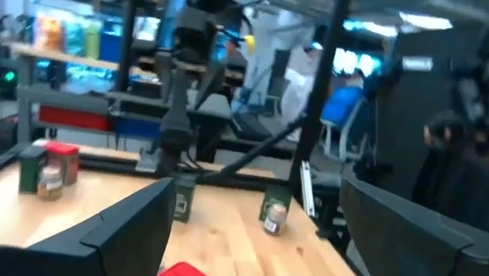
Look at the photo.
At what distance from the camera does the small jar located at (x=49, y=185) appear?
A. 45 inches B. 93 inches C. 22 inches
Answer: C.
